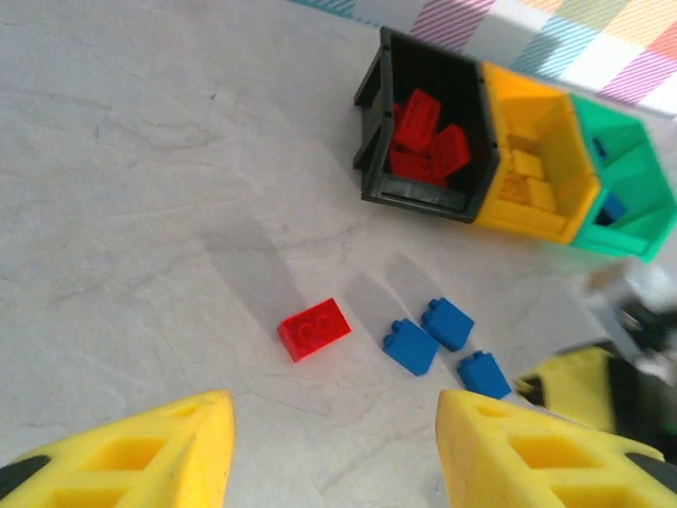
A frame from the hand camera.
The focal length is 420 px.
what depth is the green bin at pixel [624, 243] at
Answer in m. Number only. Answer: 0.462
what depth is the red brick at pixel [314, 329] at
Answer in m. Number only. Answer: 0.317
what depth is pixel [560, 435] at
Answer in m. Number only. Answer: 0.069
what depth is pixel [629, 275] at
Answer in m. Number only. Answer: 0.191
